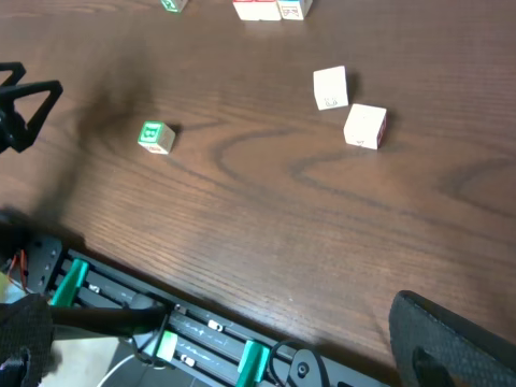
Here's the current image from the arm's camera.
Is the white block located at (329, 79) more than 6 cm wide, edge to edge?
No
